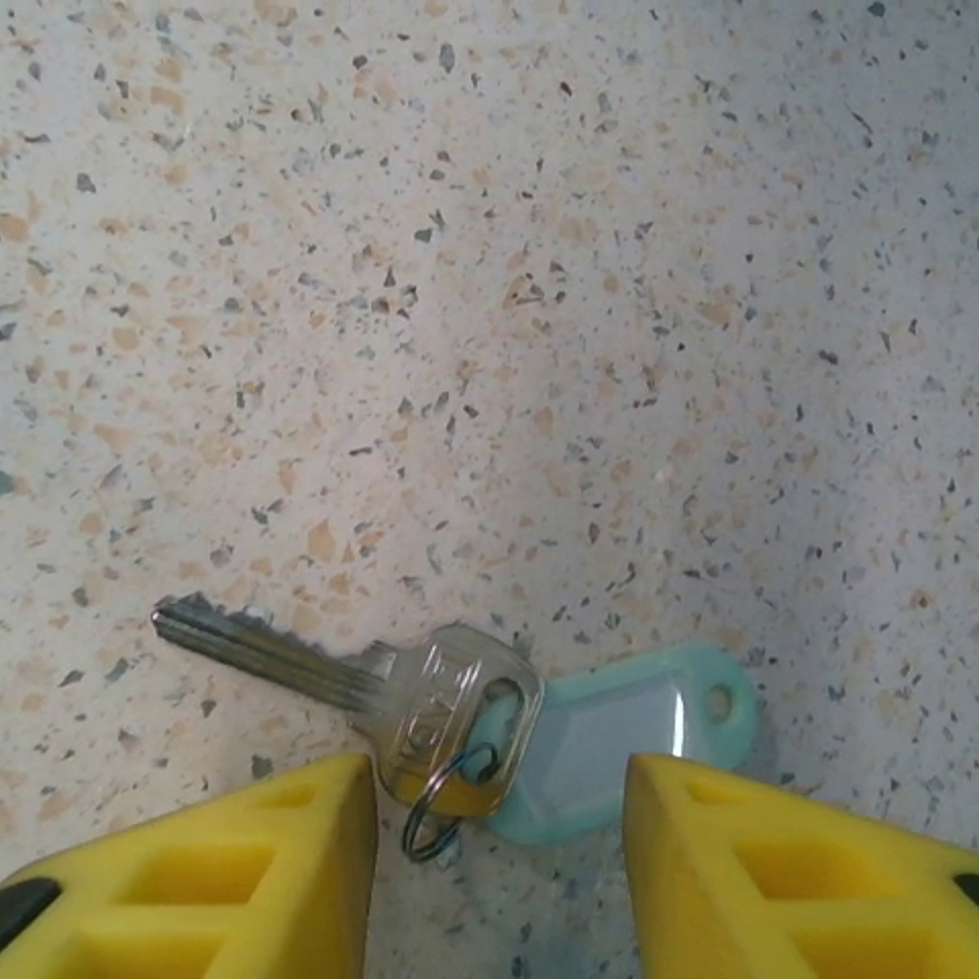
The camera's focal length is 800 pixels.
**Does the pale green plastic tag near (641,731) lie more than 0.83 inches away from the gripper's fingertips in a direct line?
a: No
b: Yes**
b

**Hey, can you tell whether the gripper is left or right of the silver key near (355,672) in this picture?
a: right
b: left**
a

